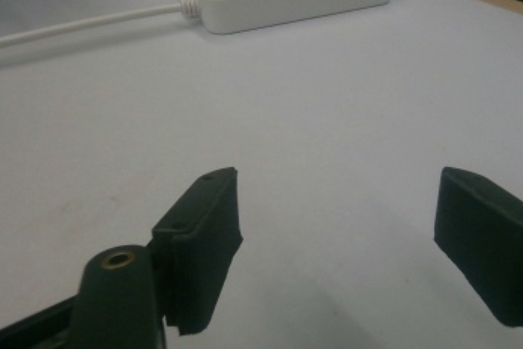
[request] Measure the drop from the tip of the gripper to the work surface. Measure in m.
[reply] Roughly 0.052 metres.
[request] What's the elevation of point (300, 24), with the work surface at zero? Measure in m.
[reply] Roughly 0.000 metres.
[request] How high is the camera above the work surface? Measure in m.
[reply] Roughly 0.139 metres.
